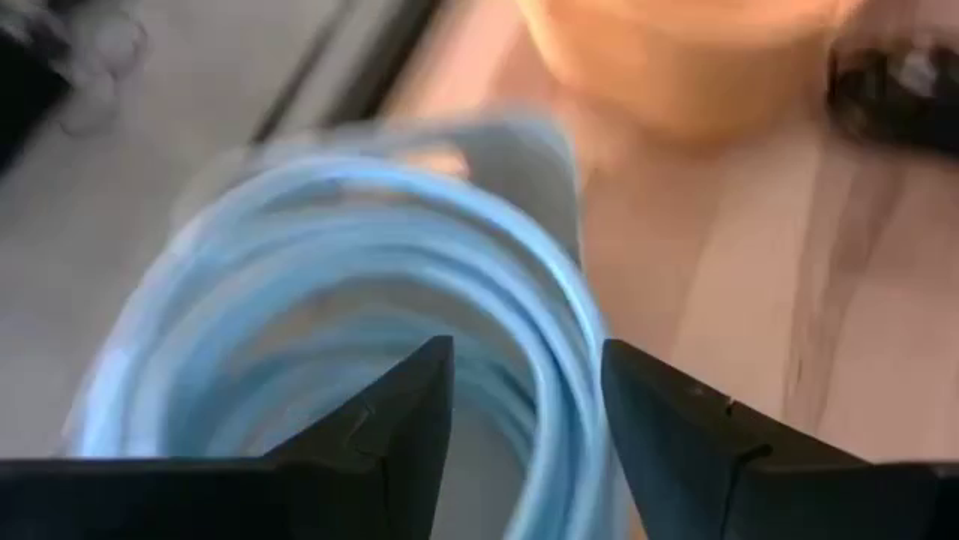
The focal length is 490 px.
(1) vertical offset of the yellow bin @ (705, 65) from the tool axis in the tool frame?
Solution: 6.7 centimetres up
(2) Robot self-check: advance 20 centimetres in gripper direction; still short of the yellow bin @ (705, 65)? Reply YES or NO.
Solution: NO
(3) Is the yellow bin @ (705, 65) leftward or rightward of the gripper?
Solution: Right
